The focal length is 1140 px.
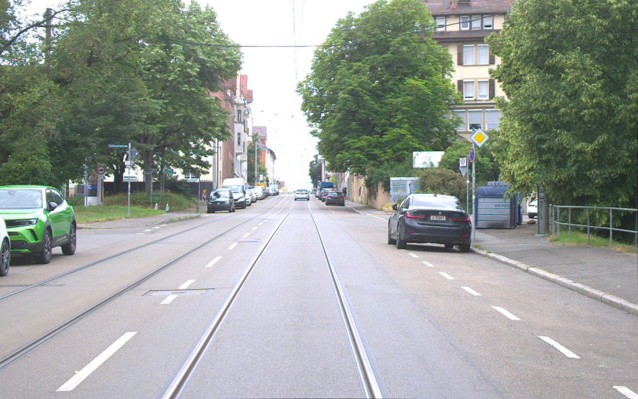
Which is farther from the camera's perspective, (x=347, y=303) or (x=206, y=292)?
(x=206, y=292)

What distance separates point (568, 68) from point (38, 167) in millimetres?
28514

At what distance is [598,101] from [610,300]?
9.21 m

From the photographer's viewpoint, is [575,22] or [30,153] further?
[30,153]

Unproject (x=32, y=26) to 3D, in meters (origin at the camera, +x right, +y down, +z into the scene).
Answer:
(-14.05, -8.27, 56.24)

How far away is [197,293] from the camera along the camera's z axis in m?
16.1

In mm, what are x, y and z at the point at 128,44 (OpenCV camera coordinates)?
(-9089, -7238, 55043)

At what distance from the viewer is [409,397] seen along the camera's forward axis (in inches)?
324

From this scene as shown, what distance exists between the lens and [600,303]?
16.1 meters

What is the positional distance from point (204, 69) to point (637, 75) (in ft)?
162

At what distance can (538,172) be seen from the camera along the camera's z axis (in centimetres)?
3259

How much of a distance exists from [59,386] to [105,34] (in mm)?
41940

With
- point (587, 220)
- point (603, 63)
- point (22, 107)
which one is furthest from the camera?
point (22, 107)

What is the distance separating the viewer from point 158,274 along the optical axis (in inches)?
762

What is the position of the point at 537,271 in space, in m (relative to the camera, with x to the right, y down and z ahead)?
(4.16, 1.43, 21.47)

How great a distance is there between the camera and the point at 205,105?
79608 mm

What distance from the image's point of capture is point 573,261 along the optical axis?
74.5ft

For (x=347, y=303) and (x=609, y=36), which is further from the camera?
(x=609, y=36)

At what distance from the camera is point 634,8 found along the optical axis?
79.8ft

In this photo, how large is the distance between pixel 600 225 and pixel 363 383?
2499cm

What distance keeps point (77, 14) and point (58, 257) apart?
36800mm

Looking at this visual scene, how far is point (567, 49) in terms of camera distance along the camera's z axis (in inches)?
1030

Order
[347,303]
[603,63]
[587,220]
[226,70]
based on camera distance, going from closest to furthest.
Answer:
[347,303], [603,63], [587,220], [226,70]
